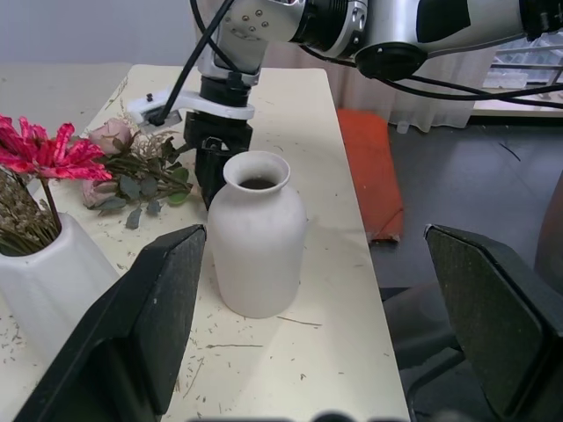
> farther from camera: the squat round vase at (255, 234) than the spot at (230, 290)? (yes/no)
no
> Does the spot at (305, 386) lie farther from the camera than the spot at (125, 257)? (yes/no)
no
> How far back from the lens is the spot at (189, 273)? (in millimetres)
around 88 mm
